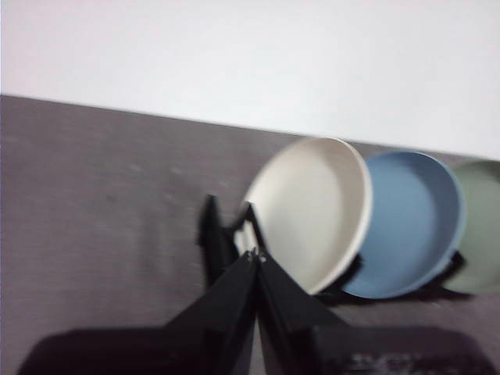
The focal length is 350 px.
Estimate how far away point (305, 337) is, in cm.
5.8
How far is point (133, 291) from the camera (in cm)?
39.6
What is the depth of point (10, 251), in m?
0.40
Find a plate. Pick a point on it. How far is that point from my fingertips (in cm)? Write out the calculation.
Where the fingertips would meet: at (255, 259), depth ≈ 13.3 cm
Plate: at (416, 230), depth ≈ 44.1 cm
Forward = object depth - fingertip depth = 44.1 - 13.3 = 30.8 cm
Right of the fingertips ≈ 19.8 cm
Down from the fingertips ≈ 2.6 cm
Distance = sqrt(forward^2 + right^2 + down^2) = sqrt(30.8^2 + 19.8^2 + 2.6^2) = 36.7 cm
